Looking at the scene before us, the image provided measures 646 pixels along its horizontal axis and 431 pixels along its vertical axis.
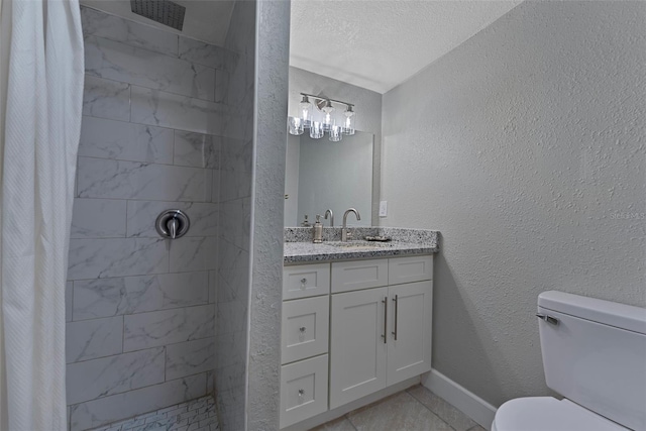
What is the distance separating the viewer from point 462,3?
1.36 metres

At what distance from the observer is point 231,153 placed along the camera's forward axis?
1243mm

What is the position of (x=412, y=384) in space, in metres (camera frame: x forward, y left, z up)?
(1.72, -0.55, -1.04)

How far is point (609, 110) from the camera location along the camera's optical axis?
1043mm

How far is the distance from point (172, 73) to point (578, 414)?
7.57ft

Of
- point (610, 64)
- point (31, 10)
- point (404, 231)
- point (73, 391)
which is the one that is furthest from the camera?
point (404, 231)

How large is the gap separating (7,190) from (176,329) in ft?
3.66

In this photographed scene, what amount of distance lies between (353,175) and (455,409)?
1.58 m

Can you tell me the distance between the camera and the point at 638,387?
86 cm

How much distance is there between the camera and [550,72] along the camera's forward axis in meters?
1.23

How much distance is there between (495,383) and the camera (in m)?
1.39

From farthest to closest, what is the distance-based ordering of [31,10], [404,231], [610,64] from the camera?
[404,231] > [610,64] > [31,10]

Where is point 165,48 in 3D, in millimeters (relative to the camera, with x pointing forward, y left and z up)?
(1506, 857, 903)

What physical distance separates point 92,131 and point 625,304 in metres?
2.34

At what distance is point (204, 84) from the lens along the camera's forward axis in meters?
1.60

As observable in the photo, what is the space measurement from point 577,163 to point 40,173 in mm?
1792

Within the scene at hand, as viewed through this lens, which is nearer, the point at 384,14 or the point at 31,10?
the point at 31,10

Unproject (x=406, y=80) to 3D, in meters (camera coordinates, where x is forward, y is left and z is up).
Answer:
(2.02, -0.61, 0.98)

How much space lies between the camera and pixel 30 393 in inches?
26.0

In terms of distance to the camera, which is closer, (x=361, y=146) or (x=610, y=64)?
(x=610, y=64)

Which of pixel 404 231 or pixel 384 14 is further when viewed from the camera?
pixel 404 231

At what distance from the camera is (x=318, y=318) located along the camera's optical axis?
1.30 metres

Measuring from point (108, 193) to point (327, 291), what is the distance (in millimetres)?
1187
